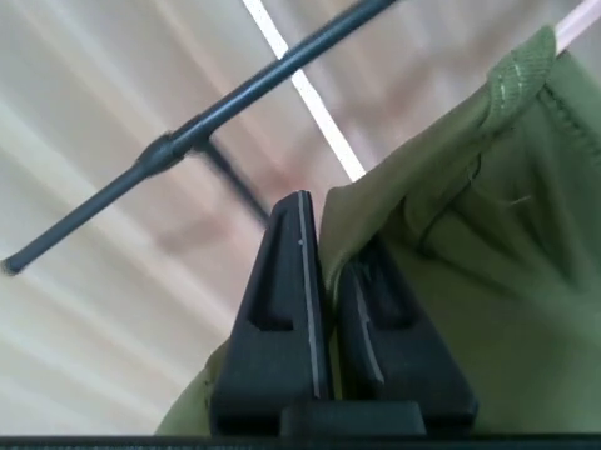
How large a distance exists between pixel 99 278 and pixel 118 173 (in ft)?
0.877

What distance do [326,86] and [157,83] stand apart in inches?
10.27

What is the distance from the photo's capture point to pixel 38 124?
0.618 metres

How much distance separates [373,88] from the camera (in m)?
0.676

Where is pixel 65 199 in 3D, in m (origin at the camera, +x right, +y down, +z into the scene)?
(-0.428, -0.047, 0.718)

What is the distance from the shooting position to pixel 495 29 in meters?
0.656

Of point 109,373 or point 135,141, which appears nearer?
point 135,141

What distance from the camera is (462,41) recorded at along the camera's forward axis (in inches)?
25.85

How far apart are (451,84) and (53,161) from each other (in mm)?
682

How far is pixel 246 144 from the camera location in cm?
71.2

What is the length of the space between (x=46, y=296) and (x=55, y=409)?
41.3 centimetres

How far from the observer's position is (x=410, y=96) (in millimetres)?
696

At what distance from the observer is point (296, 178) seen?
2.497 ft

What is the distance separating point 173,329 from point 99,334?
16.7cm

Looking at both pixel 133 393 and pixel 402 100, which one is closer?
pixel 402 100

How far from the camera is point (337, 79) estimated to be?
0.644 metres

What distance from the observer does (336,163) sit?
725 mm

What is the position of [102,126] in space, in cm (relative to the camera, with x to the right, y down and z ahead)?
(-32.1, -15.9, 63.8)

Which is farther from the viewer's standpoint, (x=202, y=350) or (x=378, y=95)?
(x=202, y=350)

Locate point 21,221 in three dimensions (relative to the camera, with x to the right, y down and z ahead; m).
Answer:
(-0.514, -0.006, 0.723)

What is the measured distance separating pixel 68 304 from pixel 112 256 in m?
0.168
